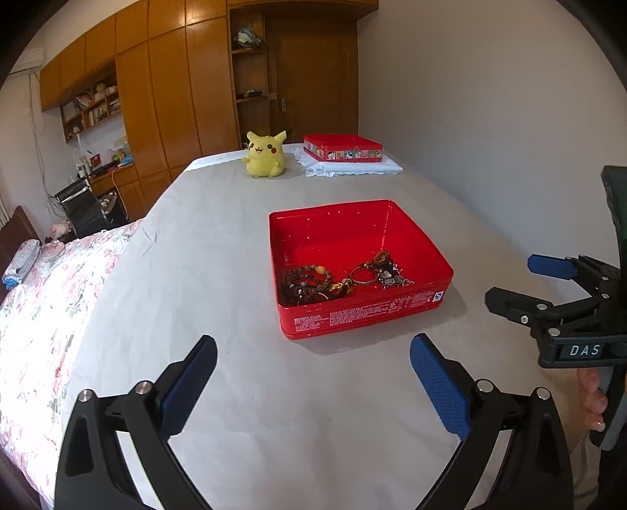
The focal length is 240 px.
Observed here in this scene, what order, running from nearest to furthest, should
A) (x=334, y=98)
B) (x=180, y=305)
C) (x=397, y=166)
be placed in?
(x=180, y=305) → (x=397, y=166) → (x=334, y=98)

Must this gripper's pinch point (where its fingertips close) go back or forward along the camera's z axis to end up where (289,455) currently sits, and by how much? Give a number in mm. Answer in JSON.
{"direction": "forward", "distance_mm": 63}

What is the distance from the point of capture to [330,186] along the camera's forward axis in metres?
0.671

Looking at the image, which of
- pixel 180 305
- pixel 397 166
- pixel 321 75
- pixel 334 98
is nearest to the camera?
pixel 180 305

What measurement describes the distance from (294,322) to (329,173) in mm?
593

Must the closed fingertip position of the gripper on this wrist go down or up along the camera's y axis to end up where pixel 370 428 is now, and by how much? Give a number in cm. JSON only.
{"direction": "down", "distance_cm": 14.1}

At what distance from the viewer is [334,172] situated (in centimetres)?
74.3

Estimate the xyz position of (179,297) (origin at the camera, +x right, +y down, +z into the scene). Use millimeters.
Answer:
(-229, 52, 362)

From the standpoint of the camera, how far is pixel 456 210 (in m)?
0.581

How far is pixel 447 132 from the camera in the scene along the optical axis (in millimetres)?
1150

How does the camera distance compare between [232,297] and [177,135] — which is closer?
[232,297]

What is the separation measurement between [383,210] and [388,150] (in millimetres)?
1851

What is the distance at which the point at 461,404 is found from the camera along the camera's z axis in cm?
6.0

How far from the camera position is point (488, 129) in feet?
2.730

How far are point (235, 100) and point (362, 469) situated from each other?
7.547 ft

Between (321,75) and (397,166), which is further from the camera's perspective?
(321,75)

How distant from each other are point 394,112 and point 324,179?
61.41 inches

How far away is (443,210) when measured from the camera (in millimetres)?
571

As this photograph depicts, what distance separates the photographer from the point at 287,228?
45.7 cm

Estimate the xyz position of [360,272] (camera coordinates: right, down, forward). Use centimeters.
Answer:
(7.9, 0.8, 40.2)

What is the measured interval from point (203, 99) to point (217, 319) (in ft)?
6.867

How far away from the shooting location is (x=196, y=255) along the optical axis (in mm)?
447

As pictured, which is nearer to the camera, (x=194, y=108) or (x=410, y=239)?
(x=410, y=239)

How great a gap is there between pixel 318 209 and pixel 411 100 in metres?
1.643

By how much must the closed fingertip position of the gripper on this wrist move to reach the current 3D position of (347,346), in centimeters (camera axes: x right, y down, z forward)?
(4.4, 6.8, 16.6)

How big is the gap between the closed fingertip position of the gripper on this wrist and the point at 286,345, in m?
0.186

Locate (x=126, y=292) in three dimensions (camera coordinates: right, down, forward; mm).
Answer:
(-373, 50, 371)
